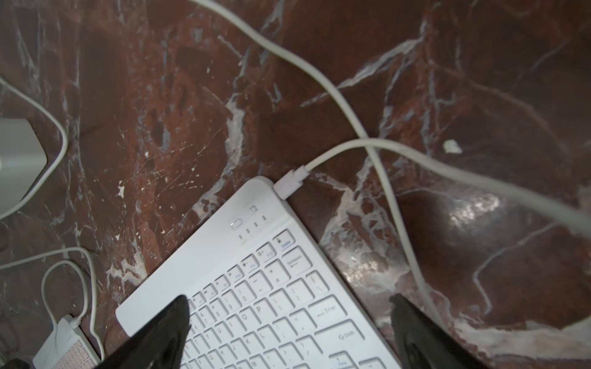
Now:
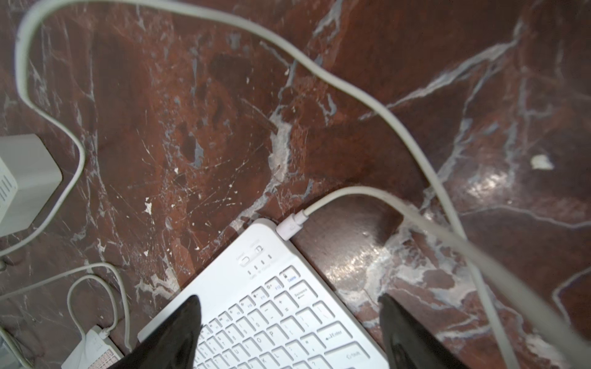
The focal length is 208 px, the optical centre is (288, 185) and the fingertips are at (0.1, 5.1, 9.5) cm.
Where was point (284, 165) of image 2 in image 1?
[238, 149]
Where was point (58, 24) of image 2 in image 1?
[53, 18]
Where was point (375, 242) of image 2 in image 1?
[318, 224]
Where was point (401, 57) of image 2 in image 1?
[332, 50]
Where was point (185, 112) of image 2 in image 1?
[155, 99]
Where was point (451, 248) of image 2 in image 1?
[383, 231]
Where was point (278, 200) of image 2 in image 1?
[233, 183]
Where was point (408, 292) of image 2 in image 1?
[348, 275]
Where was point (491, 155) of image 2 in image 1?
[411, 140]
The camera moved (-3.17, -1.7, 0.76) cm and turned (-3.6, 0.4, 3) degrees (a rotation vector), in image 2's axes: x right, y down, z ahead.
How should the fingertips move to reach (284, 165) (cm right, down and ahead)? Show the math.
Match in image 1: (238, 149)
Lens distortion: small
With the camera's turn undone = (238, 149) rotated by (3.6, -0.4, -3) degrees = (234, 138)
Parallax in x = 234 - 284 = -50 px
Pixels from centre = 234 - 288 = -54 px
Depth = (focal length · move right - pixels from centre · move ahead) / parallax = (208 · (-3.17) - (-54) · 0.76) / (-50) = (-659.36 - (-41.04)) / (-50) = -618.32 / (-50) = 12.4 cm
Right of the camera = (x - centre x) · depth / focal length = (284 - 288) · 12.4 / 208 = -0.2 cm
Down from the camera = (y - centre y) · depth / focal length = (165 - 185) · 12.4 / 208 = -1.2 cm
Offset = (right, down, depth) - fingertips = (-0.2, -1.2, 12.4) - (0.1, 5.1, 9.5) = (-0.3, -6.3, 2.9) cm
Would closing now pinch that exact spot? no
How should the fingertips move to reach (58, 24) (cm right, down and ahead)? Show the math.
Match in image 1: (53, 18)
Lens distortion: small
With the camera's turn undone = (53, 18) rotated by (3.6, -0.4, -3) degrees = (28, 7)
Parallax in x = 28 - 58 = -30 px
Pixels from centre = 28 - 288 = -260 px
Depth = (focal length · move right - pixels from centre · move ahead) / parallax = (208 · (-3.17) - (-260) · 0.76) / (-30) = (-659.36 - (-197.6)) / (-30) = -461.76 / (-30) = 15.4 cm
Right of the camera ≈ -17.1 cm
Down from the camera ≈ -11.2 cm
Offset = (right, down, depth) - fingertips = (-17.1, -11.2, 15.4) - (0.1, 5.1, 9.5) = (-17.2, -16.3, 5.9) cm
Would closing now pinch that exact spot? no
